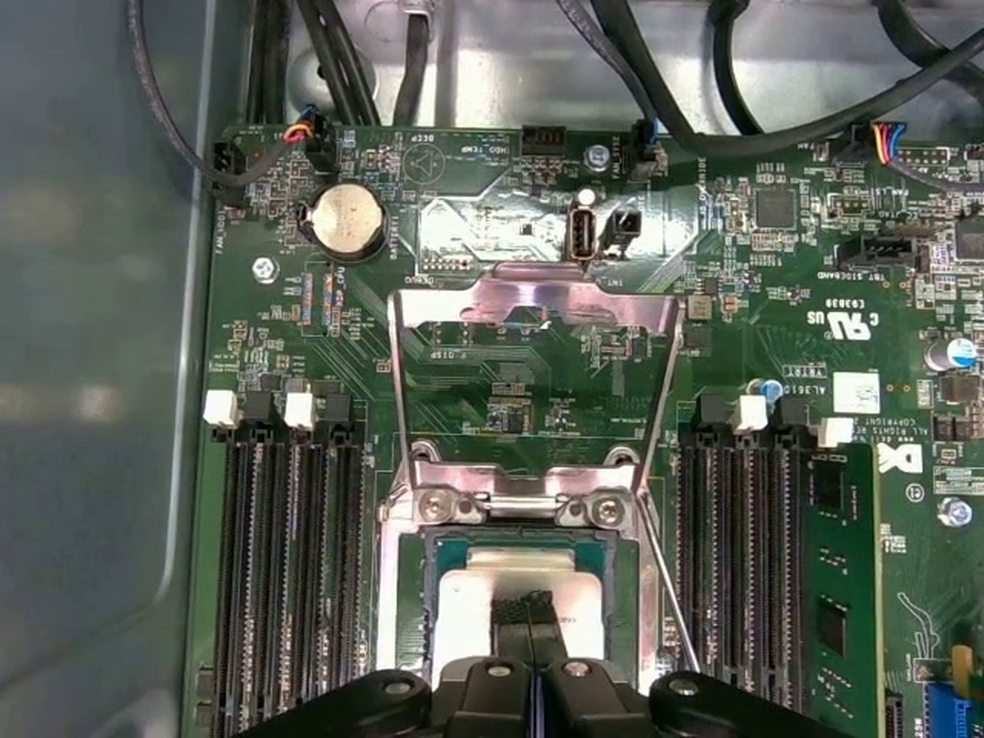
For my lab report, what is the width of the chip at <774, 203>?
Answer:
1.2 centimetres or so.
How much distance separates the camera from the chip at <774, 203>?
Answer:
Roughly 17.6 centimetres from the viewpoint.
Tell me the distance from the viewpoint to the green circuit board.
Answer:
It's about 17.1 centimetres away.
